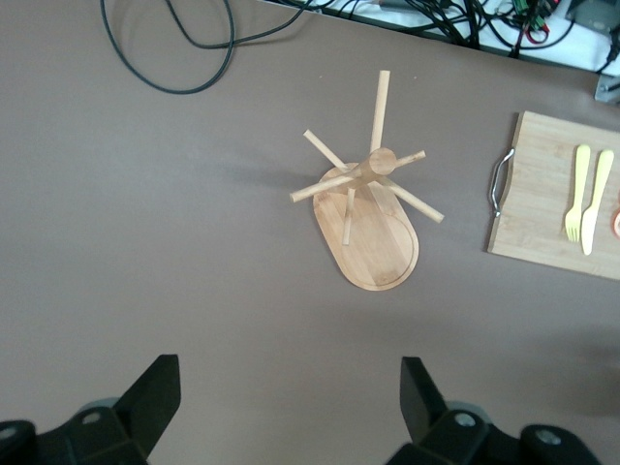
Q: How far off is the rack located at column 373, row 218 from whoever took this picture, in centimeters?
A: 61.5 cm.
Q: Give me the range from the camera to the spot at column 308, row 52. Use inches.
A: 24.0 in.
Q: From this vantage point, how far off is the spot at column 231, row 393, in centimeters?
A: 63.0 cm.
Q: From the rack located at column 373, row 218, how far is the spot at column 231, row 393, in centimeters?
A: 37.8 cm.
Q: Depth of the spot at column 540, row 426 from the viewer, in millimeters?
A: 102 mm.
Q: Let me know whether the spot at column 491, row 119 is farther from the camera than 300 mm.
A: Yes.
